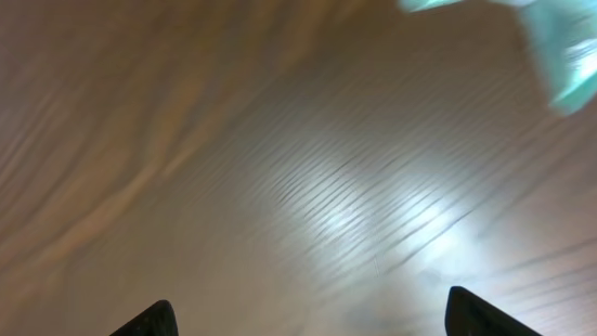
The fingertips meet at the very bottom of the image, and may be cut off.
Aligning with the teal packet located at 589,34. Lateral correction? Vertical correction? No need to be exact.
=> You'd go 0.15 meters right and 0.07 meters up.
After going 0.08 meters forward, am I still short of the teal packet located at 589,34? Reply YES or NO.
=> YES
